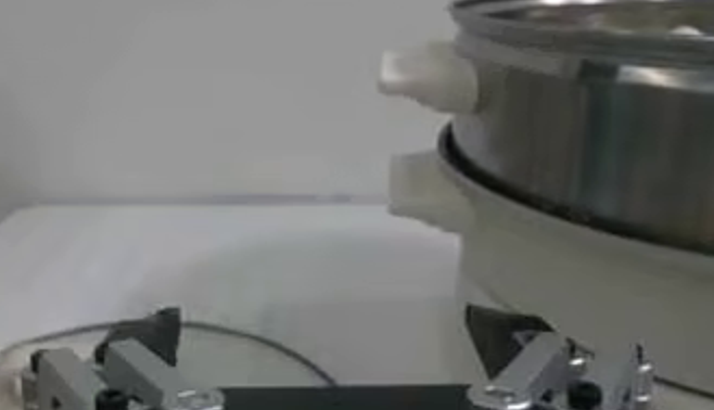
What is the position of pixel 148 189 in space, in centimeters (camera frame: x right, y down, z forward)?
(-21.5, -1.6, 71.6)

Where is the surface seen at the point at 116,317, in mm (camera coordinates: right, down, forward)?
(-173, 80, 503)

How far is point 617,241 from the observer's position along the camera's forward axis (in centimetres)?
26.6

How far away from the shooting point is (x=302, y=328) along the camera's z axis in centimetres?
49.6

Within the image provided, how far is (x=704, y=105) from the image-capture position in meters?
0.238

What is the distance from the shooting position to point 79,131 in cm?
69.3

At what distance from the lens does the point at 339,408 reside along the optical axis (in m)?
0.173

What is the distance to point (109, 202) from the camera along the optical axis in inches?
28.11

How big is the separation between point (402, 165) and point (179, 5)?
14.36 inches

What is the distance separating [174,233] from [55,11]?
0.803 ft

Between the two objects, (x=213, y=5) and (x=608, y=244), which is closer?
(x=608, y=244)

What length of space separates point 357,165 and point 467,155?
0.372 metres

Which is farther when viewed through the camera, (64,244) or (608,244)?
(64,244)

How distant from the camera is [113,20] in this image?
2.155 ft

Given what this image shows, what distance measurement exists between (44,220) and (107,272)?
0.151 meters

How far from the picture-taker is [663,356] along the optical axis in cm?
27.8

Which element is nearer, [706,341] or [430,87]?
[706,341]

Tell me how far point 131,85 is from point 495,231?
1.554 feet

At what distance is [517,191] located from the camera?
30.6 cm

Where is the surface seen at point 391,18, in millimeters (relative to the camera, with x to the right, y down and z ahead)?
(31, -175, 664)

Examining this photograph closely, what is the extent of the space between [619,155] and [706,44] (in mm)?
47

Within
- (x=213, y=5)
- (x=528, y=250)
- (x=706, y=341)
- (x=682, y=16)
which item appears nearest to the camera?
(x=706, y=341)

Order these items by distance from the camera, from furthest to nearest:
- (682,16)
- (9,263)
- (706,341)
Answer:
1. (9,263)
2. (682,16)
3. (706,341)
